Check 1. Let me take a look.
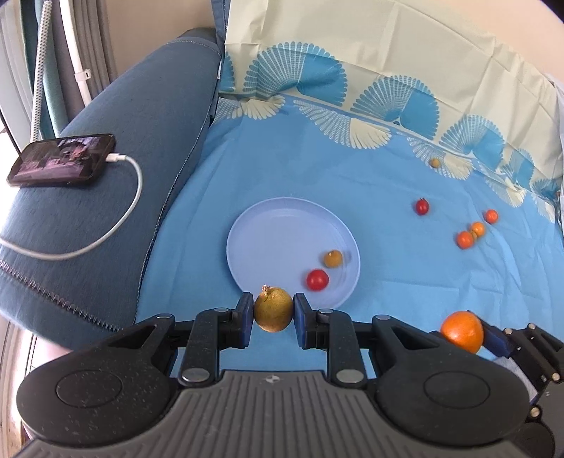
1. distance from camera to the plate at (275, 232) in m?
Around 0.385 m.
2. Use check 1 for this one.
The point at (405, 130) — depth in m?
0.605 m, roughly.
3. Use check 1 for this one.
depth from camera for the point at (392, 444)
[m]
It's about 0.034 m away.
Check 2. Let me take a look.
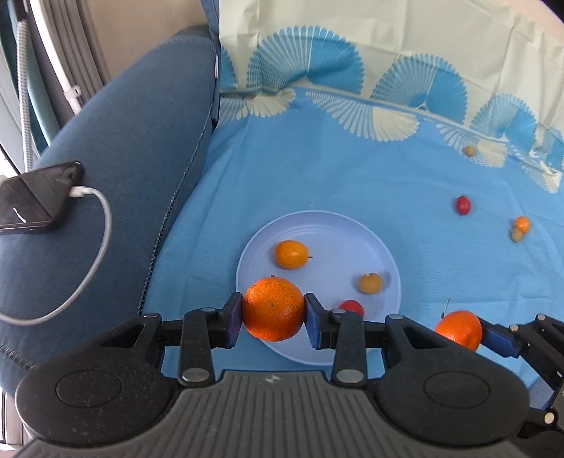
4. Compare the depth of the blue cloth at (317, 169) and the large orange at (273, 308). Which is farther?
The blue cloth is the more distant one.
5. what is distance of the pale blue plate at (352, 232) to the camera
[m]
It's about 0.325 m away.
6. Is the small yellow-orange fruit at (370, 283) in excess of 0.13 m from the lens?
Yes
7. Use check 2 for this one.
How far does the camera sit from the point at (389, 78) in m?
0.450 m from the camera.
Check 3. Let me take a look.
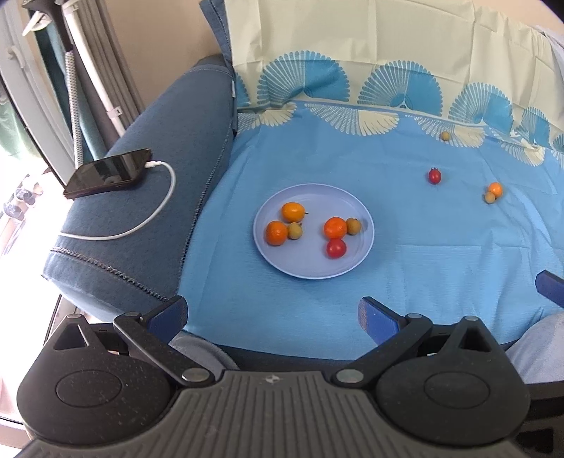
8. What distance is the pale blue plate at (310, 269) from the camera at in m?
I'd estimate 0.378 m.
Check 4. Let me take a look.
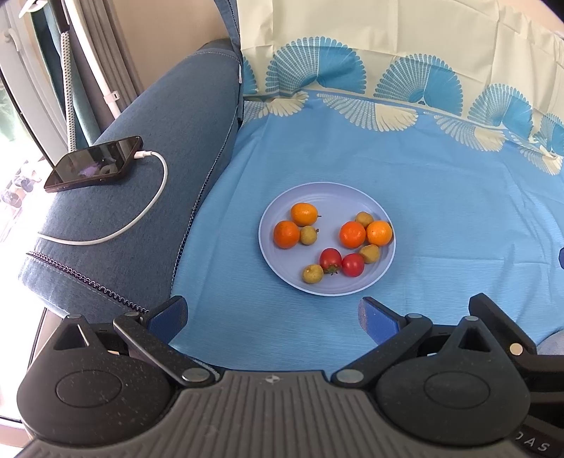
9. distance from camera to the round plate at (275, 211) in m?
That's 0.383 m.
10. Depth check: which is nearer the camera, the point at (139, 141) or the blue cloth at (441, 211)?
The point at (139, 141), it seems.
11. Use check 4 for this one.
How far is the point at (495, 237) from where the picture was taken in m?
The point at (495, 237) sits about 0.337 m away.
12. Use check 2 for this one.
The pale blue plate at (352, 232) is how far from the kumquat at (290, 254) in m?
About 0.090 m, straight-line.
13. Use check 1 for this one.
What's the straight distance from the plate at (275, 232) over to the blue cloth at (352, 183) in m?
I'd say 0.200 m.
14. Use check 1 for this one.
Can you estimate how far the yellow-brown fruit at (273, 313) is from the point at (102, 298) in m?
Looks like 0.185 m.
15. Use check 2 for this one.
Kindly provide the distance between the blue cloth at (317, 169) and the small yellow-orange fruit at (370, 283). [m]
About 0.203 m, straight-line.
